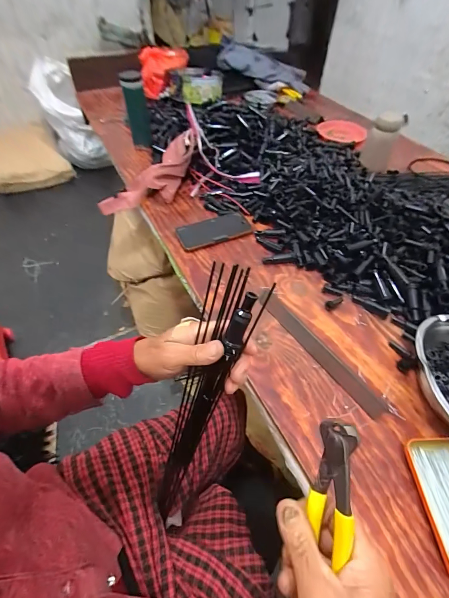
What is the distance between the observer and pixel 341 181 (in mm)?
679

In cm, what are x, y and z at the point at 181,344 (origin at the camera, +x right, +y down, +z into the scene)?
(-4.6, 5.0, 33.0)

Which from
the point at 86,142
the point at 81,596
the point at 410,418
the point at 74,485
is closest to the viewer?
the point at 81,596

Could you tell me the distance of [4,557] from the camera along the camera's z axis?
0.696 ft

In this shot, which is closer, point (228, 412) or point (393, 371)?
point (393, 371)

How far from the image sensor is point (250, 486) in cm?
65.8

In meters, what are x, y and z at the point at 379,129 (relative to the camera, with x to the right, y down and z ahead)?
(0.444, -0.485, 0.860)

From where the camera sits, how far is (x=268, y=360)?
48.2 cm

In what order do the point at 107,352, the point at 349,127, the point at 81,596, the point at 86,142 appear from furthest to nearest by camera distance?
1. the point at 86,142
2. the point at 349,127
3. the point at 107,352
4. the point at 81,596

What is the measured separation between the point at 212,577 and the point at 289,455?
0.205m

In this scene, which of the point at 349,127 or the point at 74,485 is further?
the point at 349,127

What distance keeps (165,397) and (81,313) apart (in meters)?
0.943

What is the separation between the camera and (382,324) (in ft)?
1.736

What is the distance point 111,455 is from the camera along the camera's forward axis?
53.1 centimetres

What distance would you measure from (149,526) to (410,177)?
3.375 feet

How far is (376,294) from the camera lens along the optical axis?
1.822ft

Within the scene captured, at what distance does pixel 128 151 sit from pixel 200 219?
0.435 meters

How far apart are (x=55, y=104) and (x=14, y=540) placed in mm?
2725

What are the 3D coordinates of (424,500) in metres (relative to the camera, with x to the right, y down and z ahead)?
(0.246, 0.247, 0.362)

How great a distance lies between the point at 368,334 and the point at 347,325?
0.038m

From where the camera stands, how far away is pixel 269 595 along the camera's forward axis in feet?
1.468

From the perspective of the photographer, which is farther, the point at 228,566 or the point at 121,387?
the point at 228,566

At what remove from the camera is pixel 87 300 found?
186.9 centimetres
